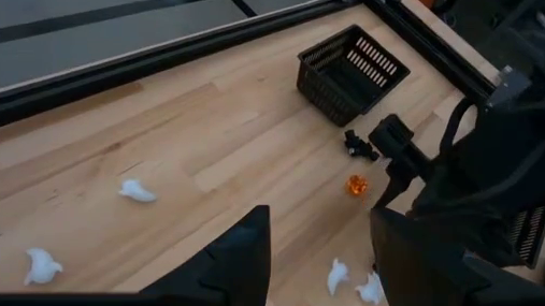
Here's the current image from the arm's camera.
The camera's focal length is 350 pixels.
the surface at [141, 157] depth (from camera) ... 35.3 centimeters
the surface at [242, 6] distance from the surface at [490, 25] ... 217.7 centimeters
nearer the camera, the surface at [527, 156] or the surface at [242, 6] ... The surface at [527, 156]
further back: the surface at [482, 266] or the surface at [216, 30] ... The surface at [216, 30]
the surface at [99, 290] range from camera ... 27.8 centimeters
the surface at [490, 25] distance from lens ... 281.9 centimeters
